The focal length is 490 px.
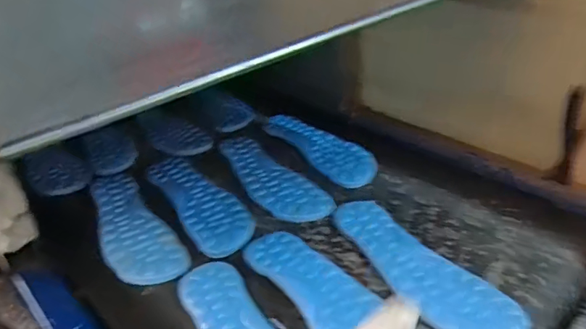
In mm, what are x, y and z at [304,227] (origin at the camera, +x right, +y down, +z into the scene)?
(15, 82, 641)

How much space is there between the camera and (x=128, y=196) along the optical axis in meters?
0.712

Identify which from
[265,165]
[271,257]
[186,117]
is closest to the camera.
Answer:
[271,257]

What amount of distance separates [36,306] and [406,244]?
422 mm

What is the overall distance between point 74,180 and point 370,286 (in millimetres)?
488

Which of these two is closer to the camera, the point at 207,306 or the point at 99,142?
the point at 207,306

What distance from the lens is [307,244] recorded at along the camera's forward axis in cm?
60.1

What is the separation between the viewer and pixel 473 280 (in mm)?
518

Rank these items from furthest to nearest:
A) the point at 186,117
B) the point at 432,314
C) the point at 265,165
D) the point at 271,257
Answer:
the point at 186,117 > the point at 265,165 > the point at 271,257 > the point at 432,314

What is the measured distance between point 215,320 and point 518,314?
11.98 inches

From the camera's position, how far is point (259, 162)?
763mm

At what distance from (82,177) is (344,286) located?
0.468 metres

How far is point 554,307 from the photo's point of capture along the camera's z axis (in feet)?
1.653

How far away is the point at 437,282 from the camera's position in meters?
0.518

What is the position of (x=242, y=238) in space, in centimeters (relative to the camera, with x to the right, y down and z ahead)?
(-6.4, 9.4, 62.5)

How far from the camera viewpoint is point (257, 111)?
35.82 inches

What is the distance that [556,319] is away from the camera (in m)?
0.493

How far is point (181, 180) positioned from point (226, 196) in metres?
0.085

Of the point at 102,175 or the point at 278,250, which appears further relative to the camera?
the point at 102,175

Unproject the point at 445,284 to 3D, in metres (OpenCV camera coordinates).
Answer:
(0.160, 0.126, 0.517)

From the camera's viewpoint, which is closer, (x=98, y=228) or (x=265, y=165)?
(x=98, y=228)

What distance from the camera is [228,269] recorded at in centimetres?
56.9

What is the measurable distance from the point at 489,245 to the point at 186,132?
52.1cm
